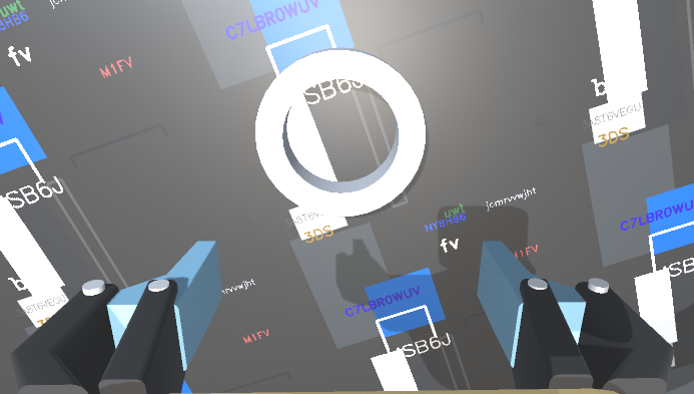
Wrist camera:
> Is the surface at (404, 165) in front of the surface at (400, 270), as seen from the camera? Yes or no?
yes
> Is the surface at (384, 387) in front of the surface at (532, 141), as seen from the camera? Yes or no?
no
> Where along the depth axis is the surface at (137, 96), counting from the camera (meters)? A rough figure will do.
0.33
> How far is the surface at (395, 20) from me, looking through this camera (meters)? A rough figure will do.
0.31
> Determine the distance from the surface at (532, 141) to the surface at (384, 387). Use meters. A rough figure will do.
0.24
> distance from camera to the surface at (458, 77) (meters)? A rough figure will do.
0.32
